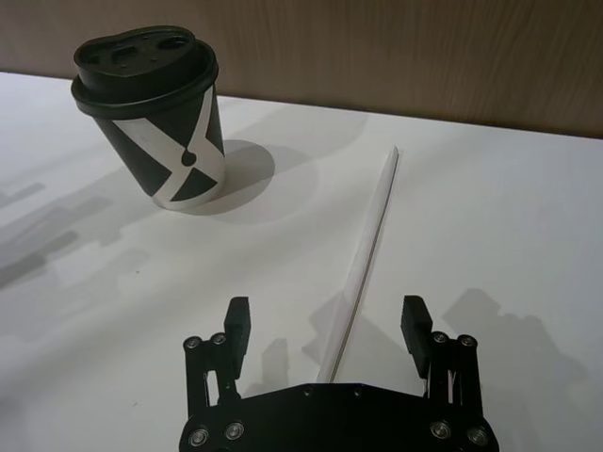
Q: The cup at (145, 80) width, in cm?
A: Somewhere near 7.3 cm.
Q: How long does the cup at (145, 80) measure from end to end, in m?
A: About 0.115 m.
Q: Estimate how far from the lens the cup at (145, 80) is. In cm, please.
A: Maybe 20.4 cm.
